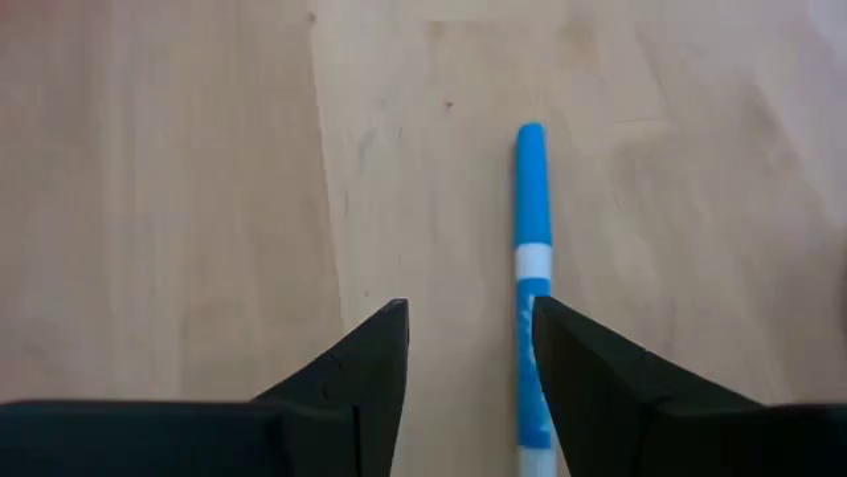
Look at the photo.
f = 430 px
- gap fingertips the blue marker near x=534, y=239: 3.8 centimetres.
